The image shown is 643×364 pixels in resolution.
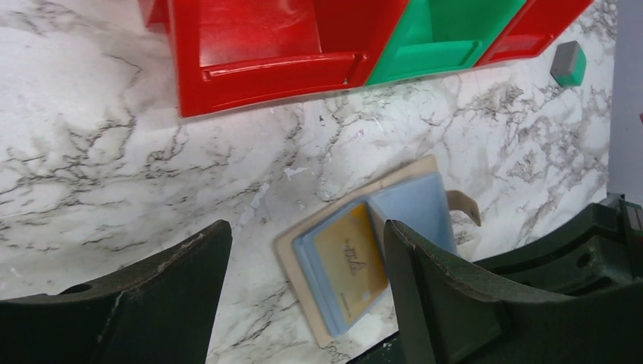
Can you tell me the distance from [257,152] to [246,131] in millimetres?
15

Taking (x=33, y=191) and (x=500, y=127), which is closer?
(x=33, y=191)

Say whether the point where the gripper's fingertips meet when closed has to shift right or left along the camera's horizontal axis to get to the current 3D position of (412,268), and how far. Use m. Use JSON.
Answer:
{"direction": "right", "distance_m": 0.036}

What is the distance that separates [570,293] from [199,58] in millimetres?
193

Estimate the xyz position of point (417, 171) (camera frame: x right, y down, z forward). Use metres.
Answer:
(0.086, -0.014, 0.304)

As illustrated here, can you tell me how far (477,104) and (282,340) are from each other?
296 mm

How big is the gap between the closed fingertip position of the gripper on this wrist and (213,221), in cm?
8.6

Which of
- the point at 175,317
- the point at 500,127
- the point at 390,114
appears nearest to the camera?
the point at 175,317

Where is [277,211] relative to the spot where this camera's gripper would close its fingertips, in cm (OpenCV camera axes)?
(-2.6, 0.0, 8.2)

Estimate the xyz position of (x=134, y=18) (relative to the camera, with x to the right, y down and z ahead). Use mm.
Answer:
(-101, -88, 172)

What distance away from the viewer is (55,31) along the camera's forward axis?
155mm

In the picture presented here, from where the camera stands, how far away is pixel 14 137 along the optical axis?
15.2 centimetres

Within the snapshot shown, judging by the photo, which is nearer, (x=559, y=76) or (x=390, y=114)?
(x=390, y=114)

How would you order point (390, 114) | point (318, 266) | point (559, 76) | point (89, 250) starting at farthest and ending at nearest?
point (559, 76)
point (390, 114)
point (318, 266)
point (89, 250)

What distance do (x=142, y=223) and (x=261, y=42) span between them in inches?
5.18

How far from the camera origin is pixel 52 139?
15.9 cm

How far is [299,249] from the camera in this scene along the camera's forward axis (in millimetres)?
243

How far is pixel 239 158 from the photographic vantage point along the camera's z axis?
21.2 centimetres

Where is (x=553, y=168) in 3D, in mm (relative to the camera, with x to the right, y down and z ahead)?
(325, -24, 461)

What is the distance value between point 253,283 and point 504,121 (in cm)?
33.0

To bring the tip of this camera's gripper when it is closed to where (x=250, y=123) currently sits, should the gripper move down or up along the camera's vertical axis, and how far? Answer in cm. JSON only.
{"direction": "up", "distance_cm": 5.9}

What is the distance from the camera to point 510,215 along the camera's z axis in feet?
1.342

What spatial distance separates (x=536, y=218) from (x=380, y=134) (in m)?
0.312

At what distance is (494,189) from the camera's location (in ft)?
1.252

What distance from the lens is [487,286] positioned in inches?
2.90

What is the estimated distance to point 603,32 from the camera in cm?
50.2

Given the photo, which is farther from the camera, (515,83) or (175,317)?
(515,83)
